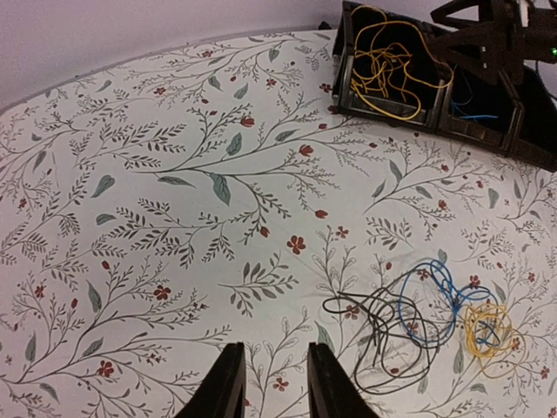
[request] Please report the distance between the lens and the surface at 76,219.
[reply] The depth is 26.1cm.
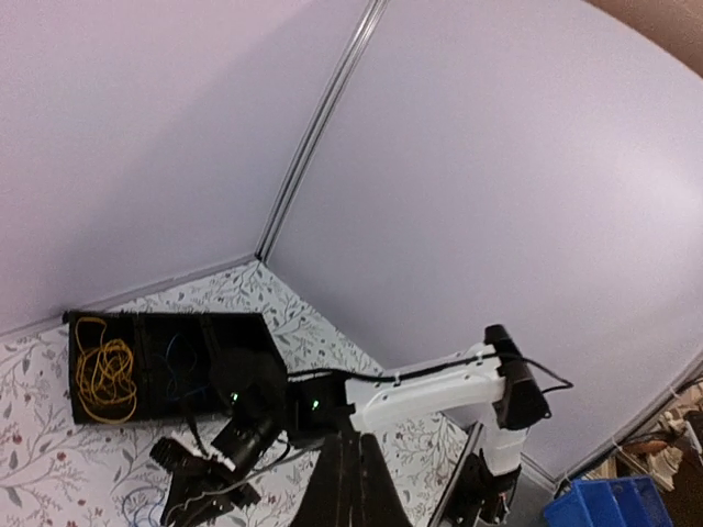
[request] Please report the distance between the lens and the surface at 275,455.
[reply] The depth is 55.5cm.
